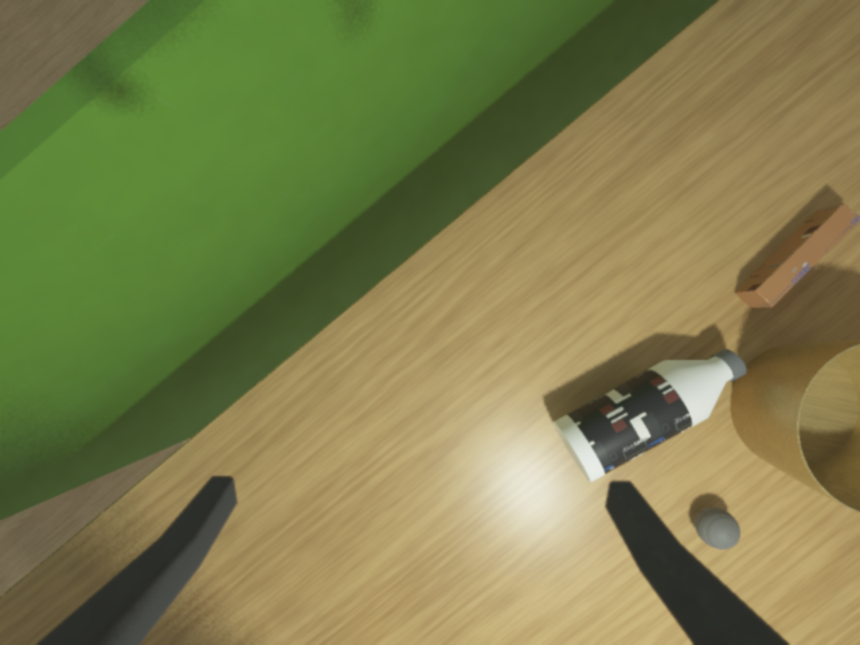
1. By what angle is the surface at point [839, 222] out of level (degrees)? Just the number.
0
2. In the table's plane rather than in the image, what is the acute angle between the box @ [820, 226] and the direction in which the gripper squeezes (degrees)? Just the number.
47
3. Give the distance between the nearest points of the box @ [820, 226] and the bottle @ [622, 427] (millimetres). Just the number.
62
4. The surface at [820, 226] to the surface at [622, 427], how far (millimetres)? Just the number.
285
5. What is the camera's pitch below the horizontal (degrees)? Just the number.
87
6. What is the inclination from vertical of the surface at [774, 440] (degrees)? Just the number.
5
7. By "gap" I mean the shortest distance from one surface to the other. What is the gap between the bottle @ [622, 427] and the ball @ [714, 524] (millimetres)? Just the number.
93
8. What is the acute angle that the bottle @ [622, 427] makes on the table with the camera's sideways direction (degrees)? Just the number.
30
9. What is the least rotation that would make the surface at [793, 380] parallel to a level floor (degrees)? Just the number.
87
